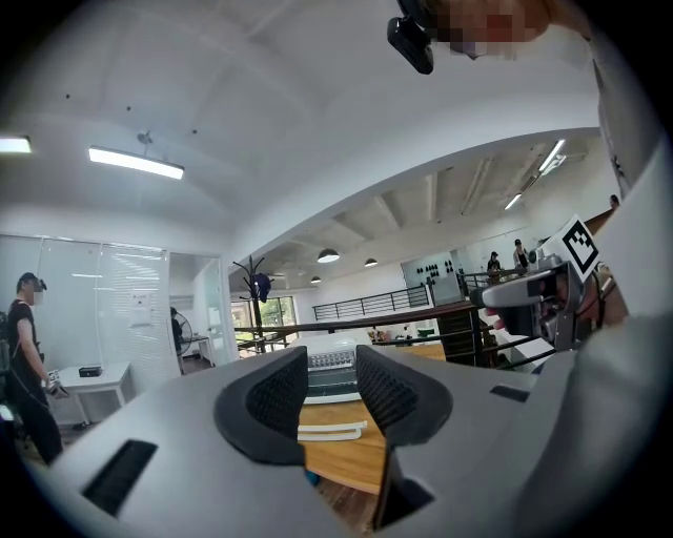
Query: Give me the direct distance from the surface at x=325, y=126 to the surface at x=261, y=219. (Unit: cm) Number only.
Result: 159.7
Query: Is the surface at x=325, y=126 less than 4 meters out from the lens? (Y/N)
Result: Y
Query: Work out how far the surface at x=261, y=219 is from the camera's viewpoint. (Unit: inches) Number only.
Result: 88.3
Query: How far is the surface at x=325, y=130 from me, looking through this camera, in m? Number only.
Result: 1.649
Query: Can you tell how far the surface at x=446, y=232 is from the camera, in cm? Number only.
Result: 526.9
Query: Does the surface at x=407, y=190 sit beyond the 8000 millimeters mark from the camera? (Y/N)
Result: N
